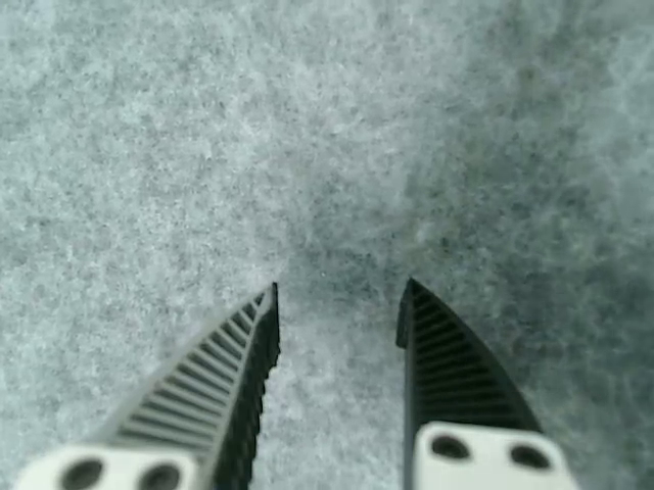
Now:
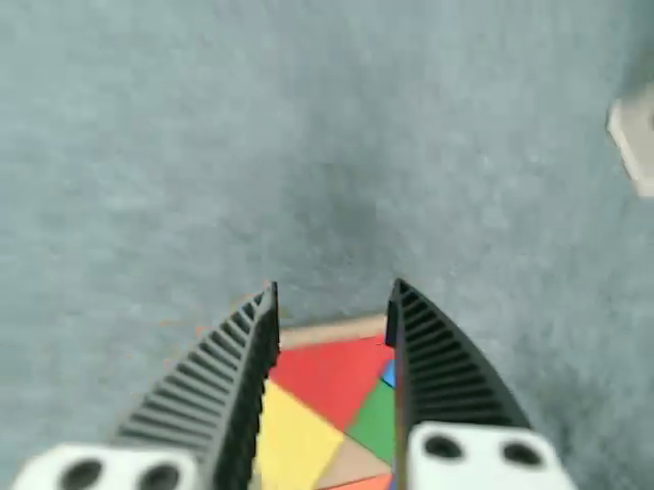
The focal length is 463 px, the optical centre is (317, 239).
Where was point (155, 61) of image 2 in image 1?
out of view
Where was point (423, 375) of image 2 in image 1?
on the gripper
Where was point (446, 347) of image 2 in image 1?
on the gripper
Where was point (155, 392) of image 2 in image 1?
on the gripper
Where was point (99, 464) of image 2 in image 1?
on the gripper
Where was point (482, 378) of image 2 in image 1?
on the gripper
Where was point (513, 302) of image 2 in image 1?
out of view
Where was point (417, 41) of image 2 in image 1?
out of view
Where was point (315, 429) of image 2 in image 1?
out of view
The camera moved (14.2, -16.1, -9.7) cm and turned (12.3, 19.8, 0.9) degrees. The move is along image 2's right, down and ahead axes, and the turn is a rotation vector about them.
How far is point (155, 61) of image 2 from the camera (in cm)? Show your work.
In image 1: out of view, so can't triangulate
Estimated depth ≈ 25.5 cm
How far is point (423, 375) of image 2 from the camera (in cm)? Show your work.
In image 1: it moves with the camera, so can't triangulate
Estimated depth ≈ 9.2 cm
